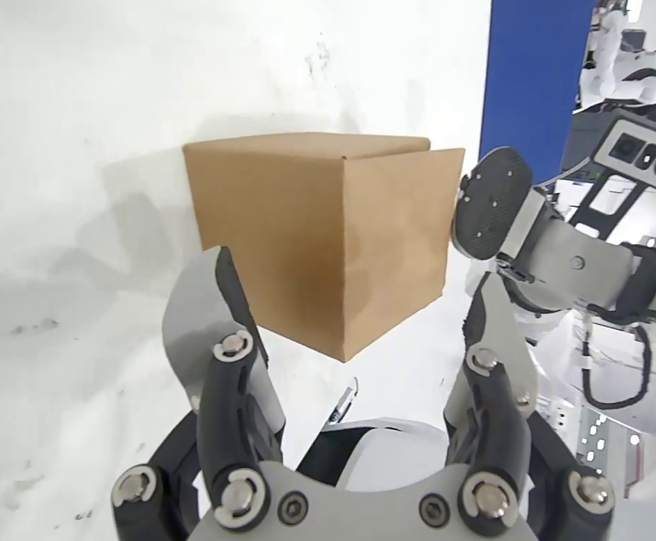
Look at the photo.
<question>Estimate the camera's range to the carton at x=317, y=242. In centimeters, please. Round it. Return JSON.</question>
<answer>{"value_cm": 12}</answer>
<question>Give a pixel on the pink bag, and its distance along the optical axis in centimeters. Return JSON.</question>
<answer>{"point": null, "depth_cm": null}</answer>
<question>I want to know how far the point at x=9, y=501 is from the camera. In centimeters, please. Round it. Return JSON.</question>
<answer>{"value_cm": 12}</answer>
